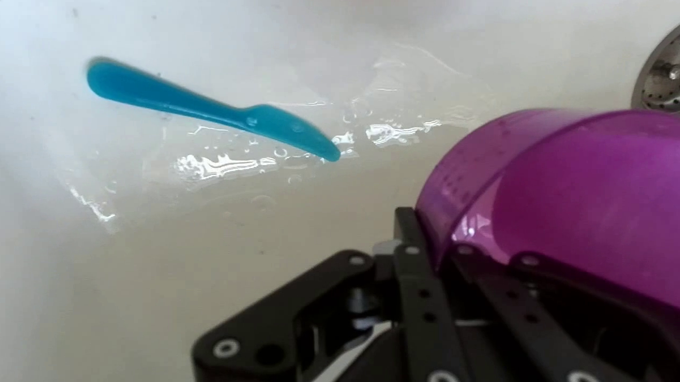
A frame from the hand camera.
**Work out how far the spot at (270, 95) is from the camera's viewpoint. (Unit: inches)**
11.0 inches

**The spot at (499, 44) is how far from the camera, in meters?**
0.301 meters

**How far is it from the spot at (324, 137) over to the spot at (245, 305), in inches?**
7.3 inches

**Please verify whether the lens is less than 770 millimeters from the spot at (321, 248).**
yes

